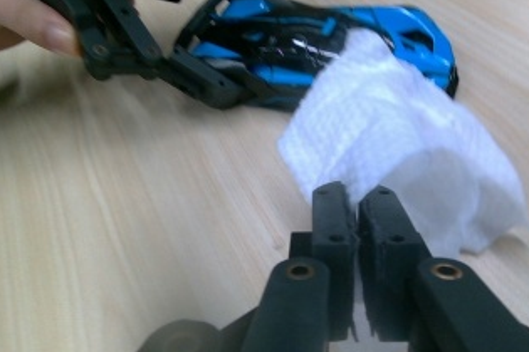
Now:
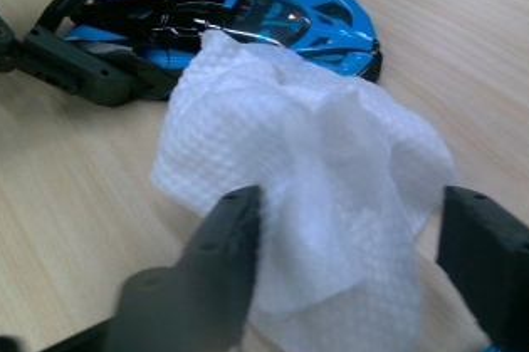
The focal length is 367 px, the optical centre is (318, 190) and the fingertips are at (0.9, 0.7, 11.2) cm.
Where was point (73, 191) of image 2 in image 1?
[189, 176]
